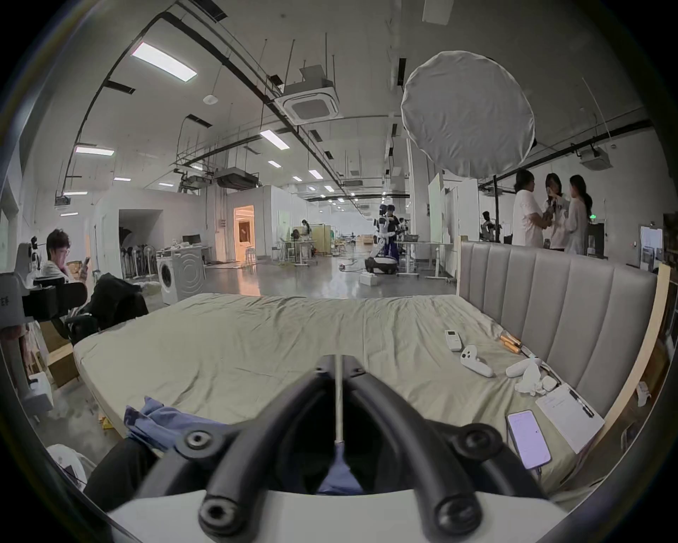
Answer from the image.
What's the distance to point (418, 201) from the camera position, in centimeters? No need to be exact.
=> roughly 552 cm
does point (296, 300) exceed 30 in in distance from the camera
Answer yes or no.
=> yes
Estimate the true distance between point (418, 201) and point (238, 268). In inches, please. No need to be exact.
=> roughly 235 in
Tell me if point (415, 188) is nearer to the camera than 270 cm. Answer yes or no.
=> no
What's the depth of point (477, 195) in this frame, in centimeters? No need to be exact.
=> roughly 214 cm
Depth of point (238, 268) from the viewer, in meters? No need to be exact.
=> roughly 5.91 m
